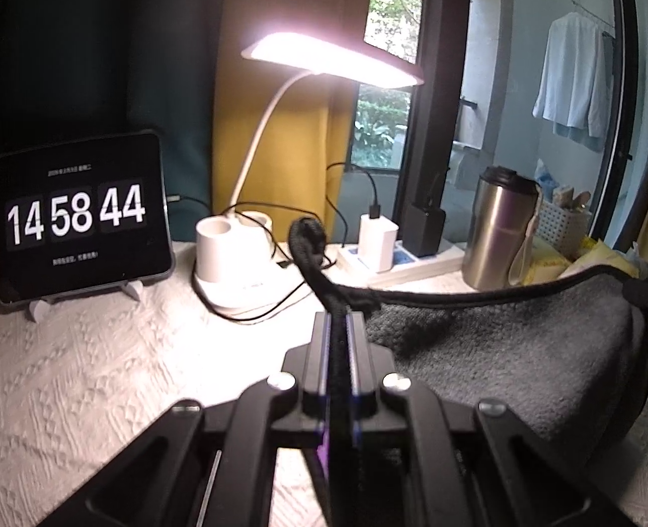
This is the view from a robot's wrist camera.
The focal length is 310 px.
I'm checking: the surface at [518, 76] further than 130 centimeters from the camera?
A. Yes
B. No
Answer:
A.
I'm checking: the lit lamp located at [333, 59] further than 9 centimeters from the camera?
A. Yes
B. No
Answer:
A.
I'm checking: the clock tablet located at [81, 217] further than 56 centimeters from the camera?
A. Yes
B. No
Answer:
B.
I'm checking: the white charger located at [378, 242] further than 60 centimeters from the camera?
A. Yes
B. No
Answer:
B.
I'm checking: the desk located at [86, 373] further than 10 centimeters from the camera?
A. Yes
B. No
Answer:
A.
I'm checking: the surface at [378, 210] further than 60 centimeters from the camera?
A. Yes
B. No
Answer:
B.
